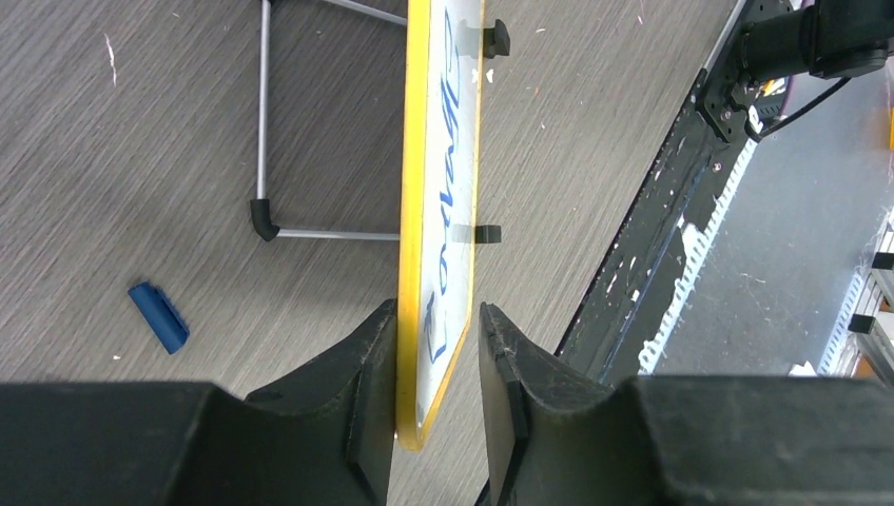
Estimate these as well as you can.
With respect to the gripper tips, the lateral displacement of the thin yellow strip at (x=405, y=353) is 0.9 centimetres to the left.
The left/right gap between the gripper fingers and the thin metal rod at (x=261, y=153) measures 10.9 centimetres to the left.
In the pointing direction, the distance still to close between the jaws and the thin metal rod at (x=261, y=153) is 14.1 centimetres.
